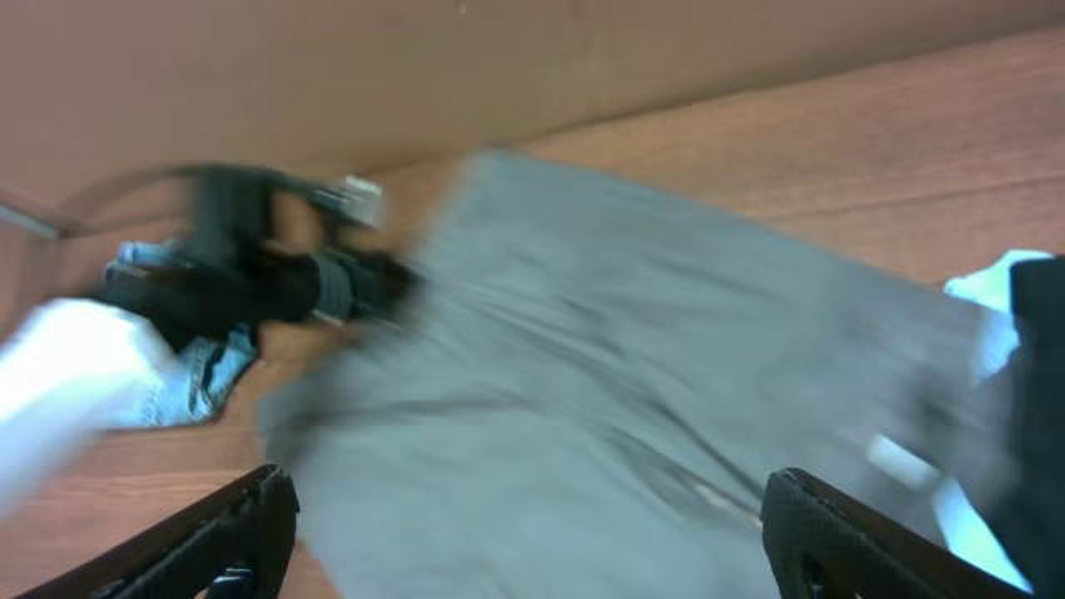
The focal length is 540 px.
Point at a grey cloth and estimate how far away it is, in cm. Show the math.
Location: (644, 355)
Edge pixels: (308, 376), (972, 376)
Span in pixels = 972 - 308 = 664 px
Physical span ≈ 62.1 cm
Depth = focal length · physical span / span in pixels = 540 · 62.1 / 664 = 50.5 cm
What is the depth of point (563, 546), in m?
0.455
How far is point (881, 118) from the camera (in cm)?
53.6
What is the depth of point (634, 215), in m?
0.573
